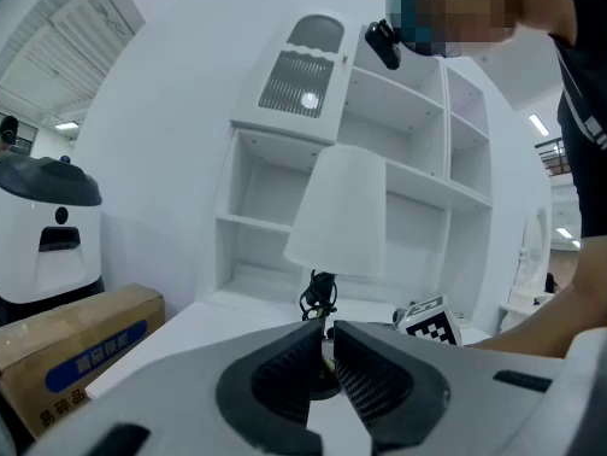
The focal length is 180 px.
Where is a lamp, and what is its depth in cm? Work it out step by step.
Position in the image: (337, 215)
Opposite edges: (292, 229), (383, 231)
Size in pixels = sqrt((383 - 292)^2 + (231 - 229)^2) = 91 px
True size ≈ 12.1 cm
Depth = focal length * true size / size in pixels = 180 * 12.1 / 91 = 23.9 cm
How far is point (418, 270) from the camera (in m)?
0.810
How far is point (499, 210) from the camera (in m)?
0.600
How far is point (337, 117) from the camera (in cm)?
46.1
